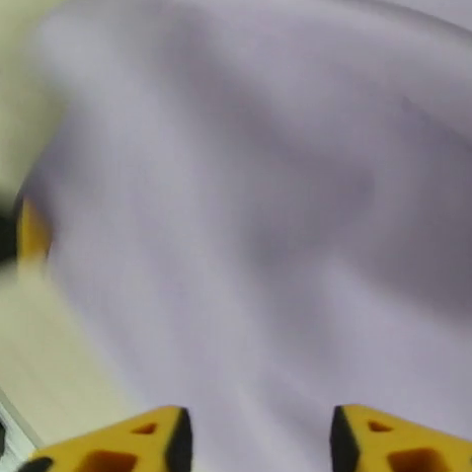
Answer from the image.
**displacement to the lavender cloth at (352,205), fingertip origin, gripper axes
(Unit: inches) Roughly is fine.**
right: 1; up: 0; forward: 4

